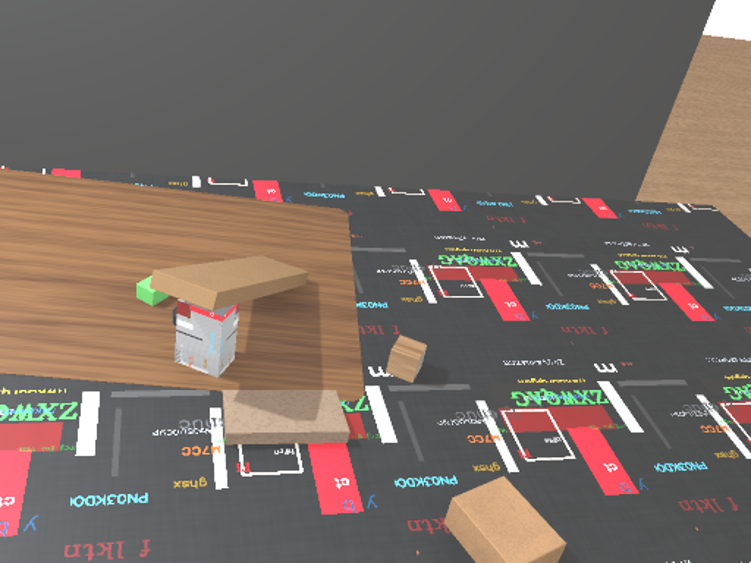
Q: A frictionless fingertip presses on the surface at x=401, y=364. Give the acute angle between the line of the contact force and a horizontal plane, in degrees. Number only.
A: 1
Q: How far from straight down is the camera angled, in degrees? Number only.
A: 57
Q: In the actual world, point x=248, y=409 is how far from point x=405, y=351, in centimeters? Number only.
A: 17.4
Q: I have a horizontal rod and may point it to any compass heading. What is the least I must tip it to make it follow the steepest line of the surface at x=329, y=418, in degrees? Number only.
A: 11
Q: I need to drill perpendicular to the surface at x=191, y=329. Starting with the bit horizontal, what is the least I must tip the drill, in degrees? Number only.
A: 0
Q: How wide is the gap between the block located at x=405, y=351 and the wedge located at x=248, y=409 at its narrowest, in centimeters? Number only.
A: 6.4
